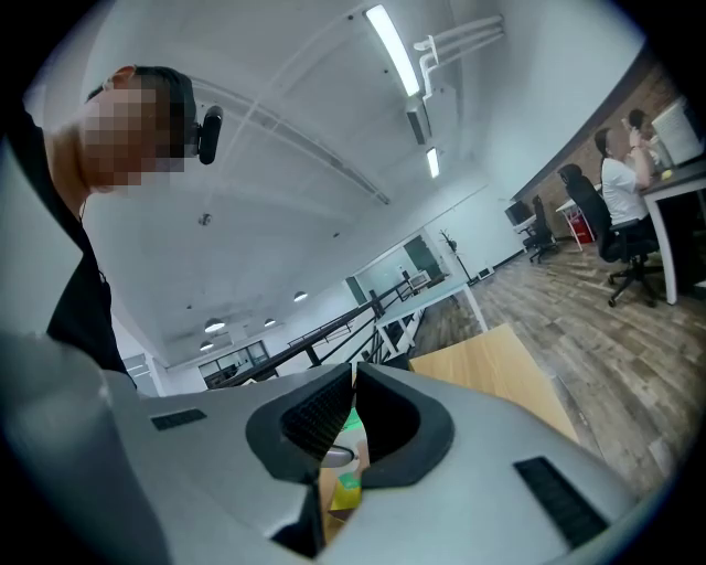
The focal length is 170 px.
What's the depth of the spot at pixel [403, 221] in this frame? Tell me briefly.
Its depth is about 5.09 m.
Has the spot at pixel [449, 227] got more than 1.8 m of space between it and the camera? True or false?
True.
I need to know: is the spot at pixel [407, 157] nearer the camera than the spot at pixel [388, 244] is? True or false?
True.
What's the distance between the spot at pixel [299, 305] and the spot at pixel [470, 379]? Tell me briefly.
Looks like 6.51 m.
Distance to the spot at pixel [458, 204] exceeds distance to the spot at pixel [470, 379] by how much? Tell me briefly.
Roughly 3.80 m.
